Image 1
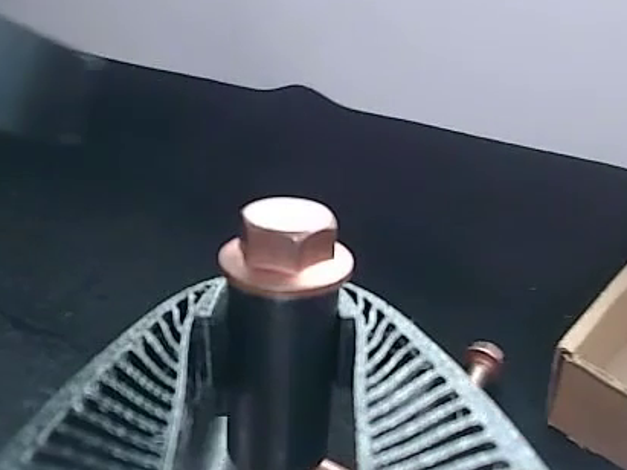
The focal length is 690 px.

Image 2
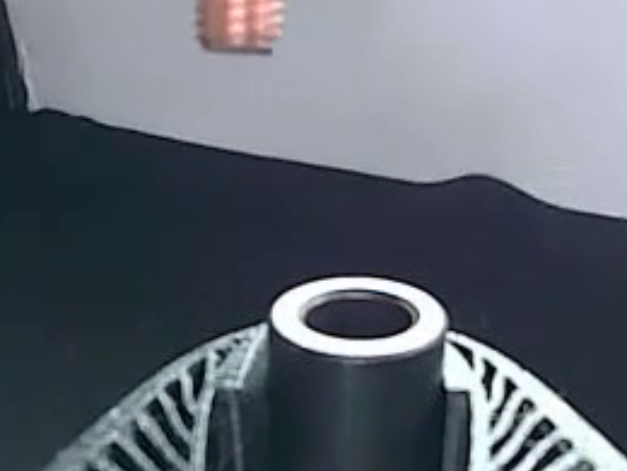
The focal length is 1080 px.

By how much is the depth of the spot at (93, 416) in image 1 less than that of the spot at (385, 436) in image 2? 2.6cm
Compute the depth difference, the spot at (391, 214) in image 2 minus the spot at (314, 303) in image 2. 46.6cm
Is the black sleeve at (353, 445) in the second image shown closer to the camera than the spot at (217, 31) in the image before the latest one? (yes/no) Yes
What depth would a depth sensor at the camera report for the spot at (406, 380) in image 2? 11.9cm
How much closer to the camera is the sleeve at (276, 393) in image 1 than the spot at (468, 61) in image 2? 45.5cm
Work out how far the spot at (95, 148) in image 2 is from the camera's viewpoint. 75.0cm
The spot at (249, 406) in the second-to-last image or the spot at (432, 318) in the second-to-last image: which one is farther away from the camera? The spot at (432, 318) in the second-to-last image
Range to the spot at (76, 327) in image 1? 34.4cm
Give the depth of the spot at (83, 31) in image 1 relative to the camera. 67.8cm
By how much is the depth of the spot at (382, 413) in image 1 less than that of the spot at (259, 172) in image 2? 57.6cm
